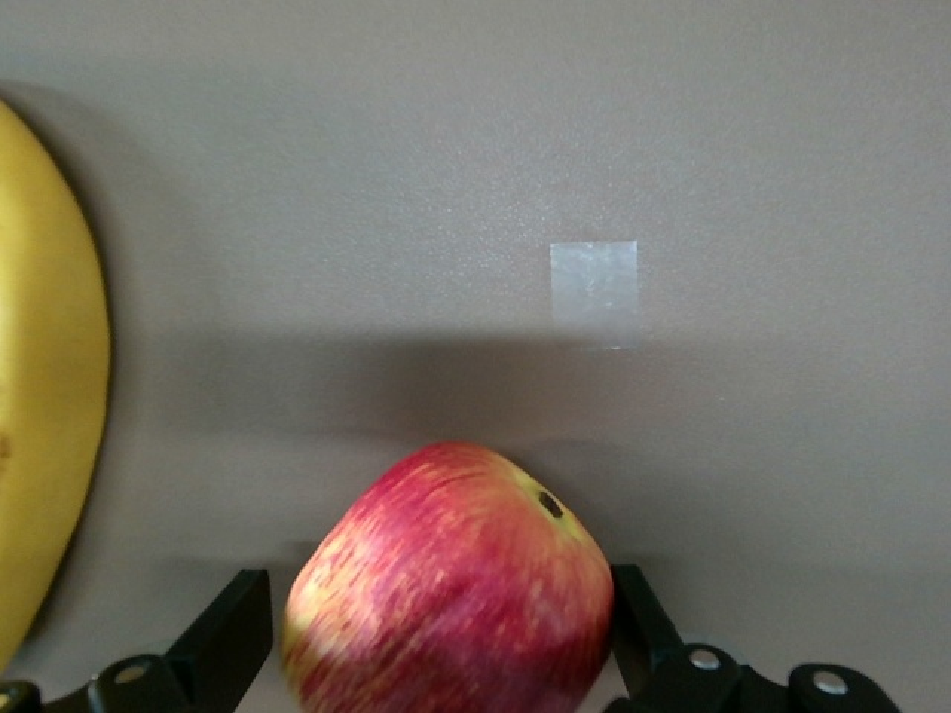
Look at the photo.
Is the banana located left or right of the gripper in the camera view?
left
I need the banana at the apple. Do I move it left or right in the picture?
right
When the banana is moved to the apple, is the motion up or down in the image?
down
